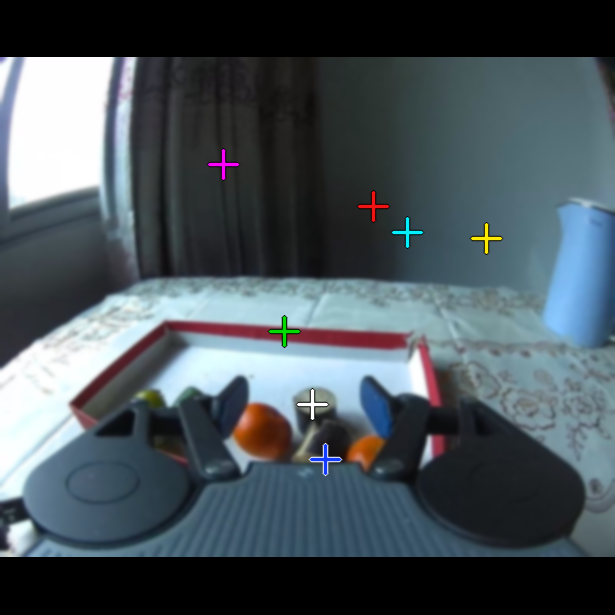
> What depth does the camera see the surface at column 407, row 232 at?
104.5 cm
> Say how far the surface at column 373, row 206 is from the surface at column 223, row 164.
61.3 cm
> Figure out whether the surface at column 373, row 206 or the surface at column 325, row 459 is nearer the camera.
The surface at column 325, row 459
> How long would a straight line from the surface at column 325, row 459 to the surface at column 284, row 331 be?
17.7 cm
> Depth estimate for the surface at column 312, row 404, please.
21.2 cm
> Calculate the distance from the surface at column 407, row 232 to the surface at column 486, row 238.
31.6 cm
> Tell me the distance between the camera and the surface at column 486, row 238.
85.9 cm
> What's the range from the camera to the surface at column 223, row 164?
79.0 cm
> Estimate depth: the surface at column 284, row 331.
32.4 cm
